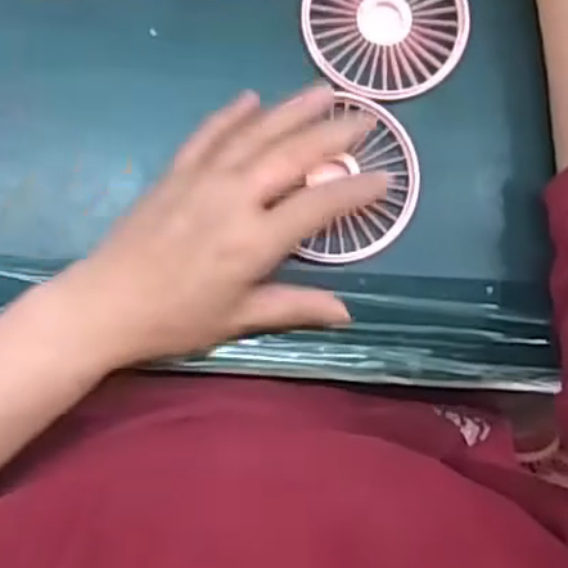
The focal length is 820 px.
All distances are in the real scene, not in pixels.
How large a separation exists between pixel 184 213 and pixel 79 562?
172 mm

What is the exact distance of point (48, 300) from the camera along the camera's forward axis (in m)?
0.376

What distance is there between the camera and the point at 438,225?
44.5cm

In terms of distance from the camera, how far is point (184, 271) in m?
0.378

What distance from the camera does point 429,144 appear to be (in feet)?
1.461

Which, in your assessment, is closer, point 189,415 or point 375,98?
point 189,415

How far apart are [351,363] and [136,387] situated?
0.113 metres

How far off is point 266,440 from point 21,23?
0.255 m

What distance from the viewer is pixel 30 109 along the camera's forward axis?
428 mm

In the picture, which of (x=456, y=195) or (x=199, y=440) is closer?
(x=199, y=440)

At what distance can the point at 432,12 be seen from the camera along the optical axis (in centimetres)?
44.2

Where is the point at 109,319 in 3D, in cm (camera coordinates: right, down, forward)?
(-8.0, 1.6, 37.4)

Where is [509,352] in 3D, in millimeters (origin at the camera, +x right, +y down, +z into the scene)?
(119, 35, 440)

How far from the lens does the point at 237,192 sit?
1.273ft

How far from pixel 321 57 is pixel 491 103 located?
9.6 centimetres

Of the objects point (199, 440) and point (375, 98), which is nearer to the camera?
point (199, 440)

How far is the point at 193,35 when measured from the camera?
0.438 metres

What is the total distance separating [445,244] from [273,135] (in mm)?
116

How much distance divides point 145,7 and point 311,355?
209mm

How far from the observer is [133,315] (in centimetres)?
37.6

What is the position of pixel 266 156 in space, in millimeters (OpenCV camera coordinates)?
(-9, -63, 395)
